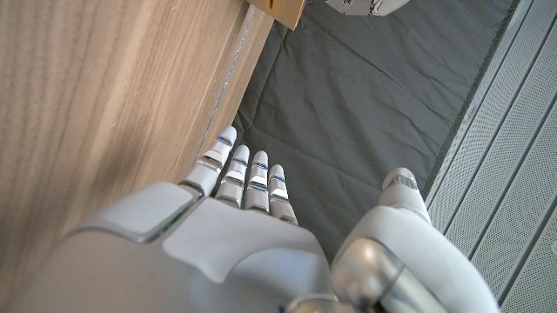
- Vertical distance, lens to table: 110 millimeters
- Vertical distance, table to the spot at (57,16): 0 millimeters
